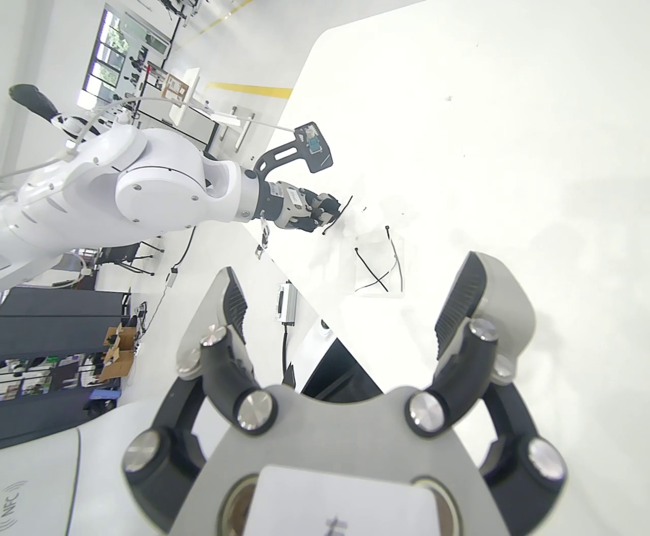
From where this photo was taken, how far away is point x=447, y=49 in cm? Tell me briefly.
Point x=447, y=49 is at a depth of 36.3cm.
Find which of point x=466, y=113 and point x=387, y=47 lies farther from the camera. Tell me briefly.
Looking at point x=466, y=113 and point x=387, y=47, the one further back is point x=387, y=47.
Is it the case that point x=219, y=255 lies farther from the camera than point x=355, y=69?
yes
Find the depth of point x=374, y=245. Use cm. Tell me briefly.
Measured from the camera, point x=374, y=245 is 37.7cm away.
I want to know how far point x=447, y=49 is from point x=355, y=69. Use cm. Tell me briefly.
Measured in 3D, the distance from point x=447, y=49 to point x=355, y=69 is 21.4cm.
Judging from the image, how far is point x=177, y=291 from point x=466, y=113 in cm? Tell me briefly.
Taking depth into account, point x=177, y=291 and point x=466, y=113 are 373.0cm apart.
